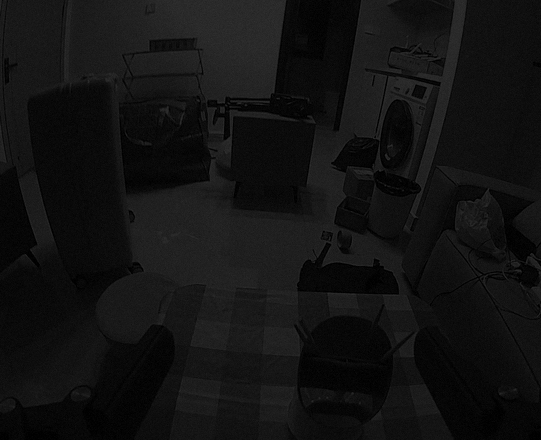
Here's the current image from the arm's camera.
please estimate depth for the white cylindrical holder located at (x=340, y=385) Roughly 323 millimetres
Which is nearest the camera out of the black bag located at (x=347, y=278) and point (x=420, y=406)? Point (x=420, y=406)
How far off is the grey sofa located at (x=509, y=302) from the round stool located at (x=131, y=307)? Roughly 1041 millimetres
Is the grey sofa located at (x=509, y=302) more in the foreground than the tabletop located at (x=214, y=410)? No
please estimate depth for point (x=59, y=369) Roughly 687 millimetres
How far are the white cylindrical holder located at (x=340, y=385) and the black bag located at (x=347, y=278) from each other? Roughly 772 millimetres
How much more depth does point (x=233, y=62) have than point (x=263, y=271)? Roughly 1122 millimetres
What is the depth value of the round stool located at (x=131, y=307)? Roughly 741 millimetres
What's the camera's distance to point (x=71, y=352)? Roughly 751 millimetres
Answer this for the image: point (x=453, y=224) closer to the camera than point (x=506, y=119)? Yes
